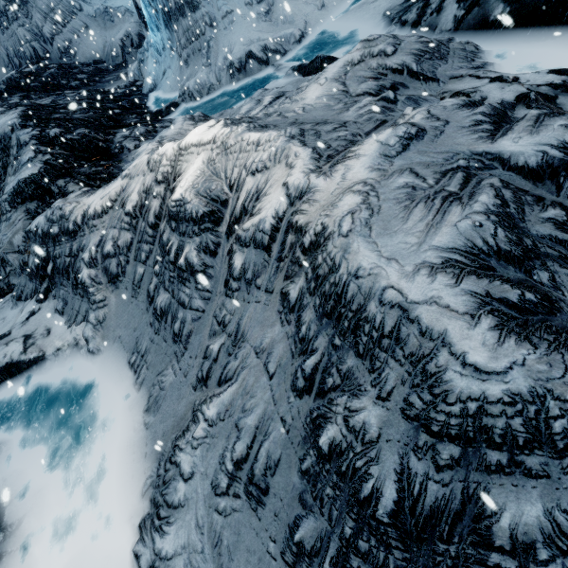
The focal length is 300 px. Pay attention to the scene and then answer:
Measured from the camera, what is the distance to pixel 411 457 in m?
1.88

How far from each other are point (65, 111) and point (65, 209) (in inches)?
266

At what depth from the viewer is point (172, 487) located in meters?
3.25

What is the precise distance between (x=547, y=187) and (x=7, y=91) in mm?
23104

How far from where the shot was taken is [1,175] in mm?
9391

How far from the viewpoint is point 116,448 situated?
440cm

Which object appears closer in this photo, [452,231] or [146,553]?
[452,231]

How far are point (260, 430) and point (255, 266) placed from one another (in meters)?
1.72

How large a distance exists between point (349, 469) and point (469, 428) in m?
0.86

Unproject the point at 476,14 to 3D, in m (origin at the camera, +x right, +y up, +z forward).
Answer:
(3.76, 5.26, 5.87)

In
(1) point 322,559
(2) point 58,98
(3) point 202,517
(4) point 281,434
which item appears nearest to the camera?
(1) point 322,559

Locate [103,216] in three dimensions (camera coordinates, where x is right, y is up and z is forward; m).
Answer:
(-3.67, 1.38, 6.22)

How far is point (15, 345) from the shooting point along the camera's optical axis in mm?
6424

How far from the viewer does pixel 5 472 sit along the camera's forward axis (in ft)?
16.5

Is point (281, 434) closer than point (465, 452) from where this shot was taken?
No

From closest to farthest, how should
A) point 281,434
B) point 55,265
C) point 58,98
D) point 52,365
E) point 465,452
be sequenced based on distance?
point 465,452
point 281,434
point 52,365
point 55,265
point 58,98

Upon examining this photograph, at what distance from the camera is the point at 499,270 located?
2108mm

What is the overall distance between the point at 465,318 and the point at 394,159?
6.19ft

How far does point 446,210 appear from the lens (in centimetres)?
238

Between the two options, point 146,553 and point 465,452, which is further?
point 146,553

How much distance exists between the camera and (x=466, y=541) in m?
1.69

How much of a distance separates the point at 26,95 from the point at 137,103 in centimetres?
690

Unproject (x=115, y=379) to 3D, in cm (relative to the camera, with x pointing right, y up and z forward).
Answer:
(-280, -158, 509)
